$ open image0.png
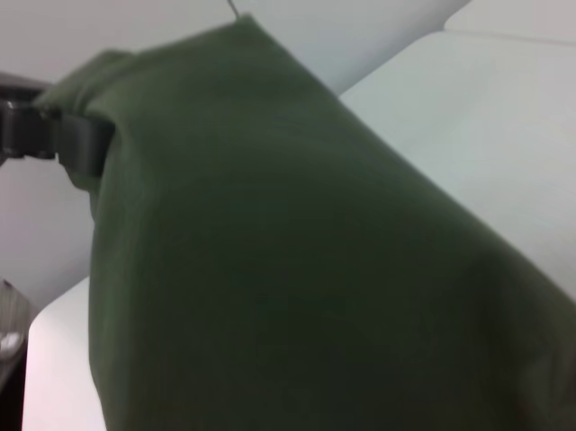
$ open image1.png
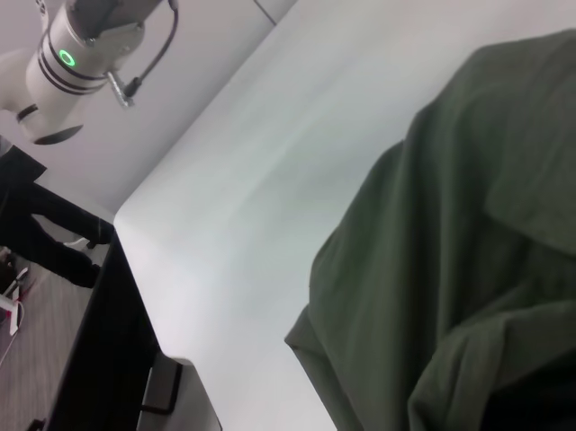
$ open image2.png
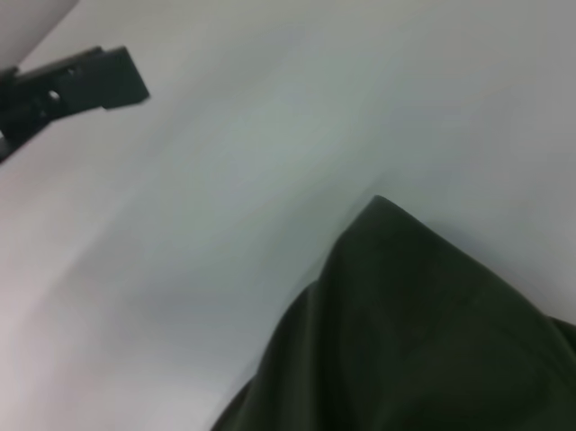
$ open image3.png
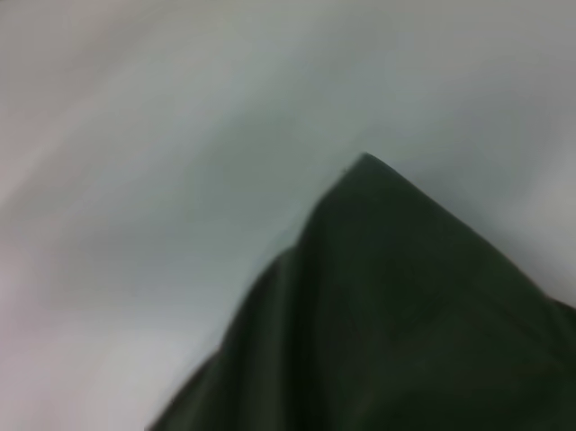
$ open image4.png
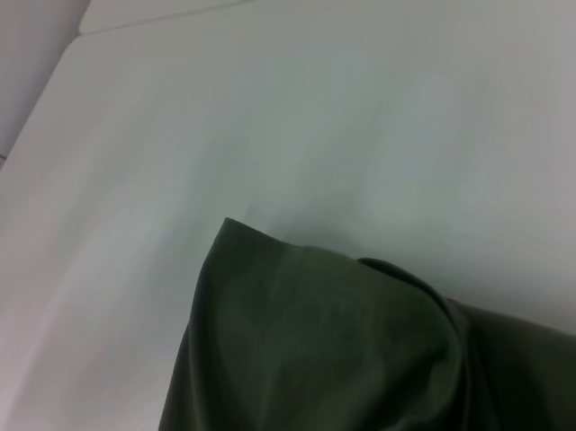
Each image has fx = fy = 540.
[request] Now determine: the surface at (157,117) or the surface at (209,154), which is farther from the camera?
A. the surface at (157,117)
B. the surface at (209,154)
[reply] A.
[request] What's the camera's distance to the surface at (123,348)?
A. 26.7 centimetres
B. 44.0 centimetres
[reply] B.
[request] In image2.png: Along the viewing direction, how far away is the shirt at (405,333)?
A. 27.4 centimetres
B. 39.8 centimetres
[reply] A.
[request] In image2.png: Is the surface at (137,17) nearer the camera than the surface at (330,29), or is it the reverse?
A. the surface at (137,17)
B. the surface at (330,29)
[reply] B.
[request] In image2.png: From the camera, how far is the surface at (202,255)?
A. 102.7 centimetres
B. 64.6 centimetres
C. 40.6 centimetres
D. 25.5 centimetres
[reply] C.
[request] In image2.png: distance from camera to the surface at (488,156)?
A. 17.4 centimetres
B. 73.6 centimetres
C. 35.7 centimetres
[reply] C.
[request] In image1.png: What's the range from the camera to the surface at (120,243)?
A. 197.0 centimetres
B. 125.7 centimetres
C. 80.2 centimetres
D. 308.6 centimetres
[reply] C.
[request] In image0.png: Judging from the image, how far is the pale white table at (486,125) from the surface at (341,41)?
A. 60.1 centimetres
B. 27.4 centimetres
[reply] B.
